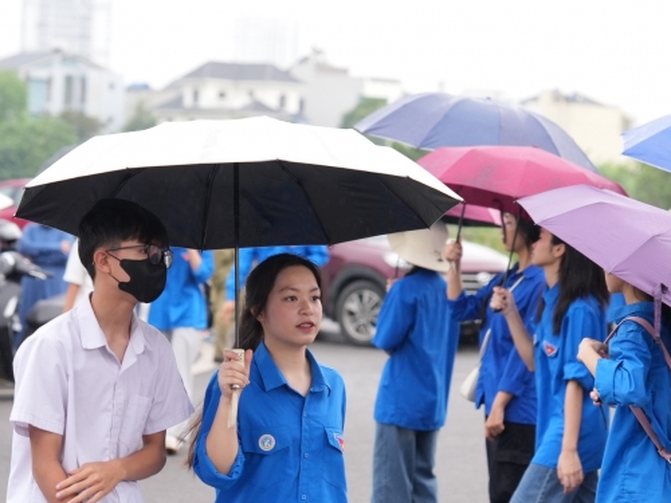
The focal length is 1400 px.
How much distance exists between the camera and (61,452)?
11.4ft

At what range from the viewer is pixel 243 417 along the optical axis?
3.65m

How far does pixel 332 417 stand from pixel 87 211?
0.86 metres

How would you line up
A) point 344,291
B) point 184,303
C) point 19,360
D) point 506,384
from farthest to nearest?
point 344,291, point 184,303, point 506,384, point 19,360

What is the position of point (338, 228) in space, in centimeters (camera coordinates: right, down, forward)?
(1, -7, 409)

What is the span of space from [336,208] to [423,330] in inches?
125

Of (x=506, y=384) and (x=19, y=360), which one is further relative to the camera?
(x=506, y=384)

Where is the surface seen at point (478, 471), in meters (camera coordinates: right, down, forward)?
(1.06, 1.63, 10.31)

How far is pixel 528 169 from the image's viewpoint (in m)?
6.08

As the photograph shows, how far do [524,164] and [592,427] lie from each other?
1.18 metres

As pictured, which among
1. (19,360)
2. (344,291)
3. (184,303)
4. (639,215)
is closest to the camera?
(19,360)

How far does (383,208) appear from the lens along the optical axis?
3996 mm

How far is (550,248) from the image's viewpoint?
6019 millimetres

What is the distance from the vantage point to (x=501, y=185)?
19.5 feet

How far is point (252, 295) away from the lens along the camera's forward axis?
3774mm

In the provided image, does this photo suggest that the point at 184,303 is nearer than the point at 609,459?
No

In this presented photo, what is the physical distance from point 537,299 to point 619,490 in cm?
197

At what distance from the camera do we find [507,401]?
657 cm

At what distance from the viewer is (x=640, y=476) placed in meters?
4.60

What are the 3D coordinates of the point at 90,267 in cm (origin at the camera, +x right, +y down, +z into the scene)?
(-64, 4, 364)

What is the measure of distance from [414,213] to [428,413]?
10.8 ft

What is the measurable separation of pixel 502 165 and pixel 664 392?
5.62 ft

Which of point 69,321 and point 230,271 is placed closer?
point 69,321
